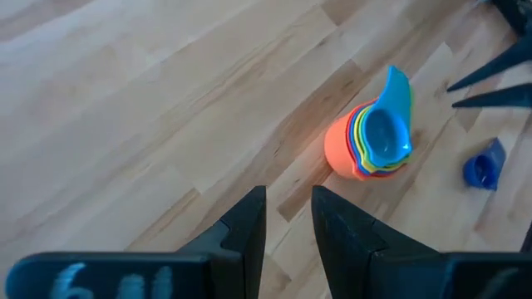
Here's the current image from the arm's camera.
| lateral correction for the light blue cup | right |
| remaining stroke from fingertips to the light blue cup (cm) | 20 |
